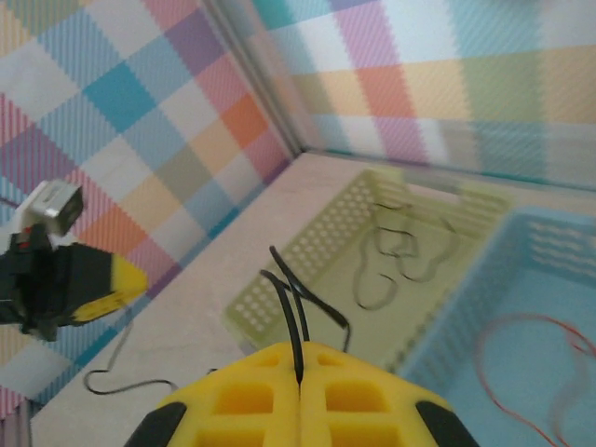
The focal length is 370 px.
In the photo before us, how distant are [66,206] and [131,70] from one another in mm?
390

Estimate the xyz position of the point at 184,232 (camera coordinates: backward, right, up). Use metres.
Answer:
(-0.756, -0.225, -0.016)

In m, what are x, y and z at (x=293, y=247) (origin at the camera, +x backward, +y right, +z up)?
(-0.477, 0.000, -0.029)

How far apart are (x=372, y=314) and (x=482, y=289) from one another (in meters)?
0.14

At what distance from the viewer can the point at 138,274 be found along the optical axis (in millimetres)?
326

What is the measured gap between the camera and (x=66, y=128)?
1.918ft

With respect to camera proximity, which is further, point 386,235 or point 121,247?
point 121,247

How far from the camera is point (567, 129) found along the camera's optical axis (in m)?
0.41

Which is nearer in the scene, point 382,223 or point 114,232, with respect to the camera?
point 382,223

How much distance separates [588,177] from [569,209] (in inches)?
1.95

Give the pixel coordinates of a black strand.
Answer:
(121, 389)

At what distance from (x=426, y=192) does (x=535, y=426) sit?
0.26m

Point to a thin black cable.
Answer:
(288, 310)

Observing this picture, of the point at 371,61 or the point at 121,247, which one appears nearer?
the point at 371,61

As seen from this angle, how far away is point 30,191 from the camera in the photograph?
0.57 metres

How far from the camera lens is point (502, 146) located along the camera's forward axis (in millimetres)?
482

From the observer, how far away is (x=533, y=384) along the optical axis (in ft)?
1.02

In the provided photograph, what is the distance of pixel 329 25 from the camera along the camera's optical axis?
54.2 cm

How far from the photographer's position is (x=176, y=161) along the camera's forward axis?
0.71 meters
